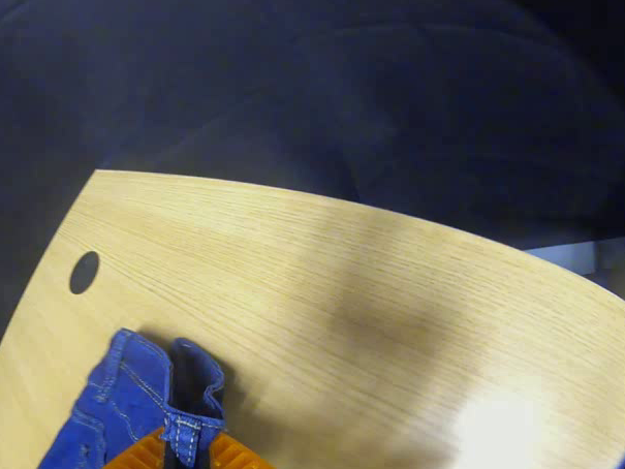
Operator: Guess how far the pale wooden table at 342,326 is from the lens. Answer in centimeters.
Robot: 19.2 centimeters.
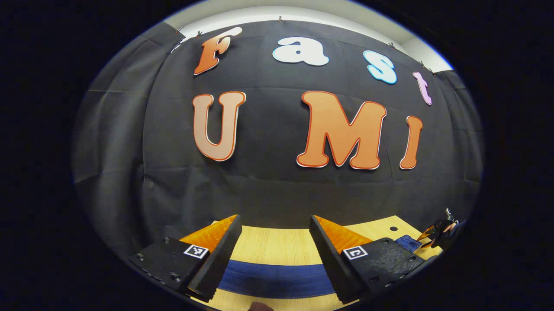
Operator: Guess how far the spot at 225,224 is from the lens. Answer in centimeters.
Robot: 11.8 centimeters.
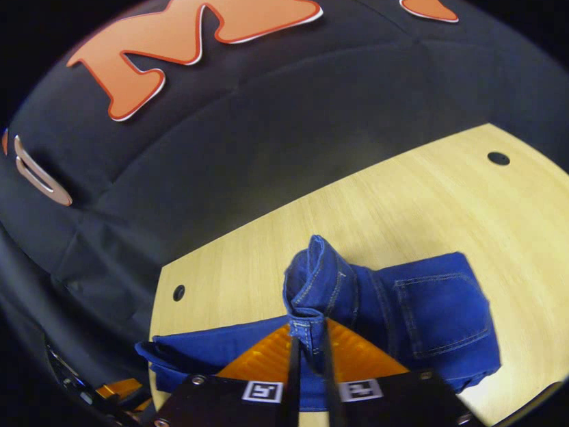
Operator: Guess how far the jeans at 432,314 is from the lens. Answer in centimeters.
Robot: 18.3 centimeters.
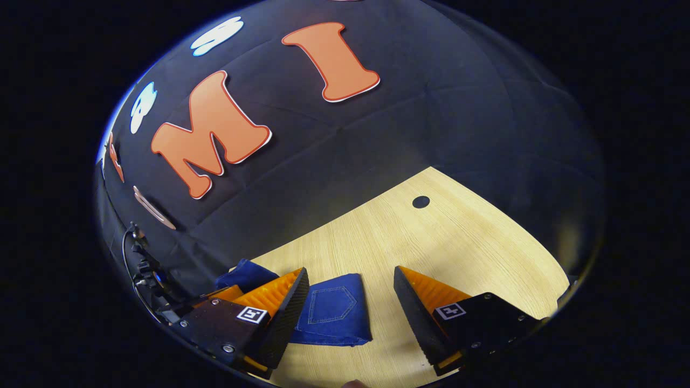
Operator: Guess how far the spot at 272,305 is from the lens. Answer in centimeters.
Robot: 8.1 centimeters.
